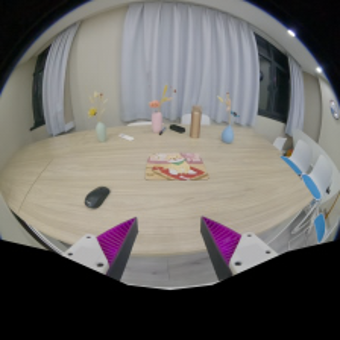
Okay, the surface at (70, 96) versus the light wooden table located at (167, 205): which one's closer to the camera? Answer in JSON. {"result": "light wooden table located at (167, 205)"}
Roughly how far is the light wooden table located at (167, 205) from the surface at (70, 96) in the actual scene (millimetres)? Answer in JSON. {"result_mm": 1699}
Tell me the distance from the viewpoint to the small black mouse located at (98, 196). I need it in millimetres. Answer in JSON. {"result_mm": 384}
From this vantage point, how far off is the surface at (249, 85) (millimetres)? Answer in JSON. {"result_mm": 1182}
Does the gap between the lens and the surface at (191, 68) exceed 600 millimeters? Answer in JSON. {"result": true}
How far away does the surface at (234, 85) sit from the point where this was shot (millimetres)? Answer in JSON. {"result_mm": 1172}
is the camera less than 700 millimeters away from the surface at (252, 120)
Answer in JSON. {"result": false}
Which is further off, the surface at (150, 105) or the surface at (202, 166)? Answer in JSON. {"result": "surface at (150, 105)"}
